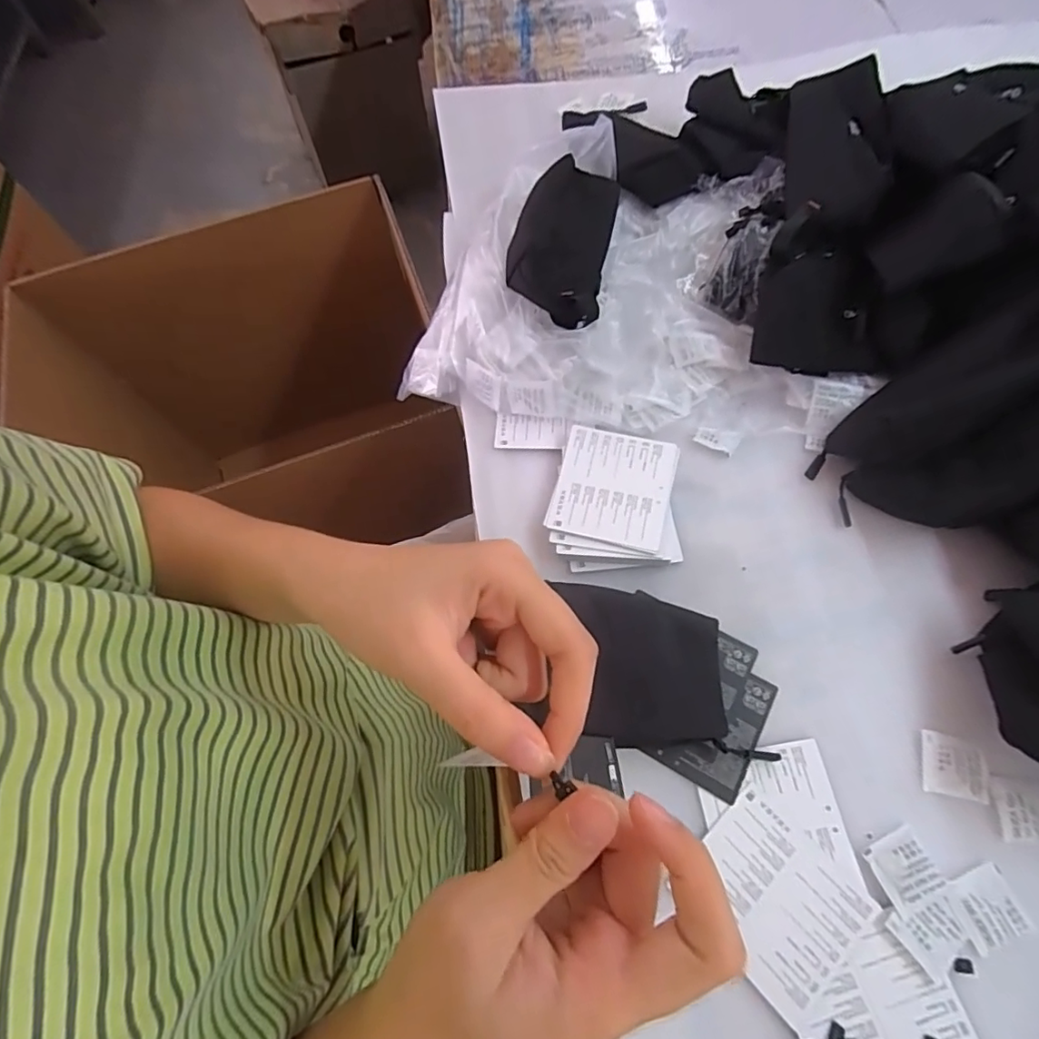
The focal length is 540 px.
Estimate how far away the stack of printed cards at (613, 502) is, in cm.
44.9
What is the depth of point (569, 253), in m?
0.47
